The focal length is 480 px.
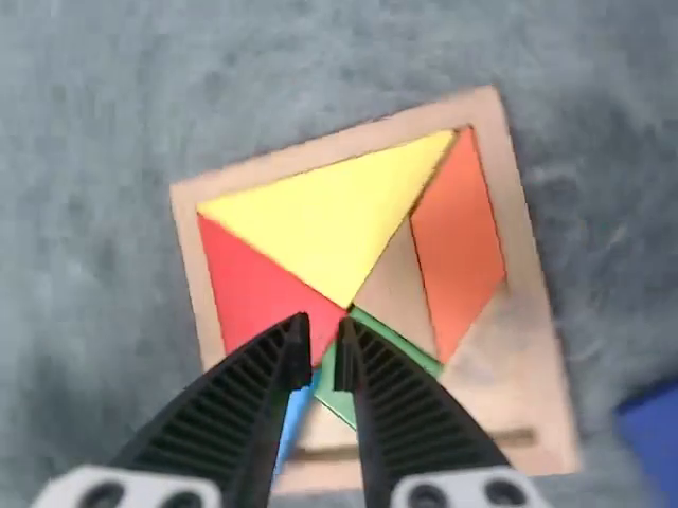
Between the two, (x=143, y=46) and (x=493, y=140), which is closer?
(x=493, y=140)

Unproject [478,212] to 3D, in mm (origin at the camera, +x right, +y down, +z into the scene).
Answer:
(41, -13, 152)

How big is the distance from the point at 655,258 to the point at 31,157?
0.786ft

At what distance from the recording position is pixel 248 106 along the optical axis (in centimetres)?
18.0

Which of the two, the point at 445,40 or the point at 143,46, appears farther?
the point at 143,46

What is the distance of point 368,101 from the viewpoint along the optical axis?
168 mm

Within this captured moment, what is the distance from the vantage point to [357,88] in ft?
0.555

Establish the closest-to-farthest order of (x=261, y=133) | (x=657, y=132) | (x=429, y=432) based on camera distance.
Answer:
1. (x=429, y=432)
2. (x=657, y=132)
3. (x=261, y=133)

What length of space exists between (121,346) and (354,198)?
0.373 ft

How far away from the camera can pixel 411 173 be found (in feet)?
0.514

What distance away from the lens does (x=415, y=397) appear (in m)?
0.099

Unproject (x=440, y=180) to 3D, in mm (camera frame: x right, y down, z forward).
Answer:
(30, -24, 154)

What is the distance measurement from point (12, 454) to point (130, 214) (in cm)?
12.0

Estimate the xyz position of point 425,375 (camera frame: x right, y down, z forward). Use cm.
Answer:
(1.7, 2.7, 10.7)

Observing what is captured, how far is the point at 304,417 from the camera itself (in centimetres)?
17.5

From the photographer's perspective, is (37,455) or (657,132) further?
(37,455)

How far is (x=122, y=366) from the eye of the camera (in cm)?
19.3

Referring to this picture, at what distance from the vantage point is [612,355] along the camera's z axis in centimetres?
15.1

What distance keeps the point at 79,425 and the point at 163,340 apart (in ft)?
0.177

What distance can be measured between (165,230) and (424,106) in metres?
0.109

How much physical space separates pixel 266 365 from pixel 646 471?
0.124m

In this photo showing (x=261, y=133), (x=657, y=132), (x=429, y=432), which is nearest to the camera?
(x=429, y=432)

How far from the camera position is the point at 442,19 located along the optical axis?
0.161 m
